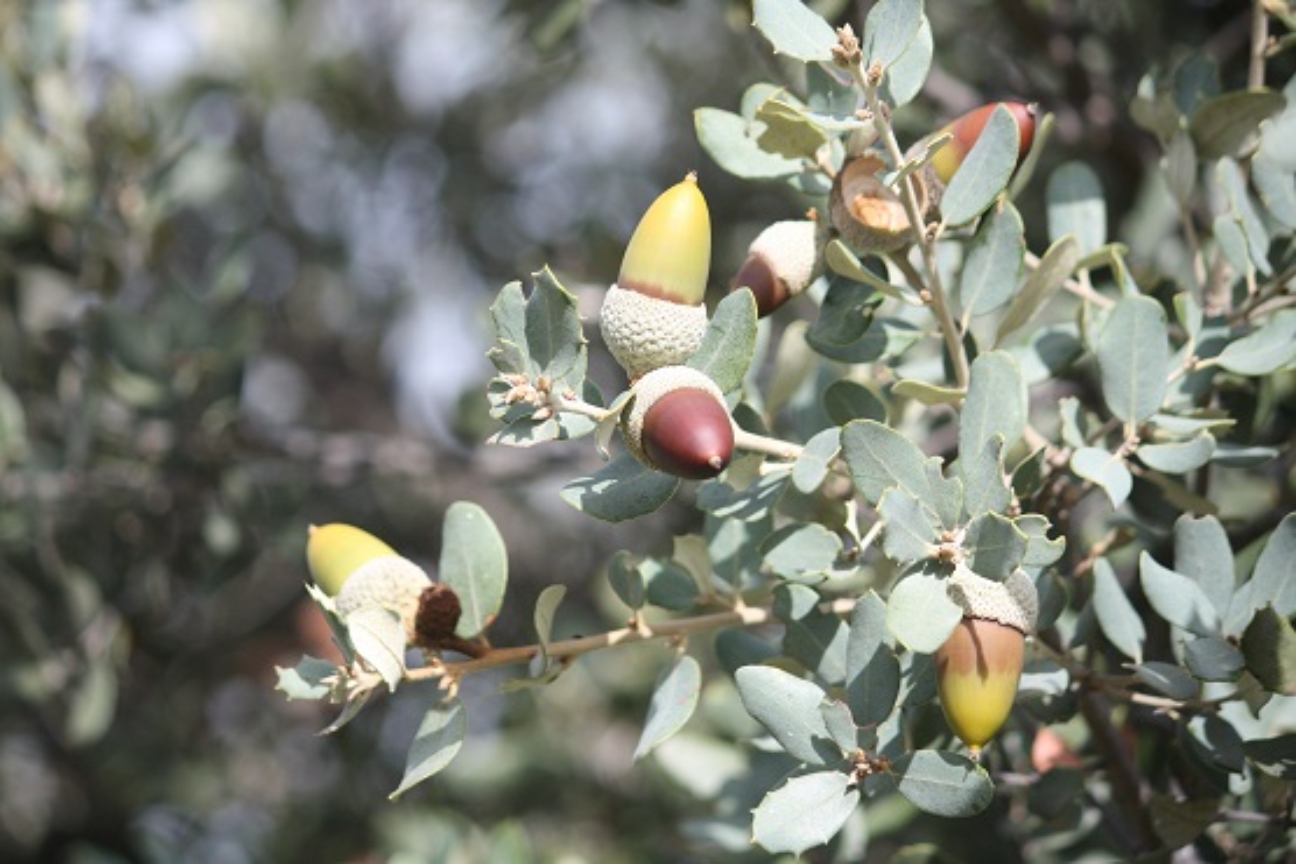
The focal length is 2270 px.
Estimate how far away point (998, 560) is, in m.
0.313
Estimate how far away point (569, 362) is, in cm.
32.2
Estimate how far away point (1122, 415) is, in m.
0.353
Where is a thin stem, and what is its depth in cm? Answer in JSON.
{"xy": [611, 641], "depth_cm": 34.8}
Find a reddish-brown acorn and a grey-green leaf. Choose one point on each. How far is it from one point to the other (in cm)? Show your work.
Reddish-brown acorn: pixel (679, 425), depth ≈ 30.6 cm
Grey-green leaf: pixel (474, 564), depth ≈ 35.2 cm
Gap across the image ≈ 3.8 cm
Depth gap = 35.2 - 30.6 = 4.6 cm
Distance = √(gap across the image² + depth gap²) = √(3.8² + 4.6²) = 6.0 cm
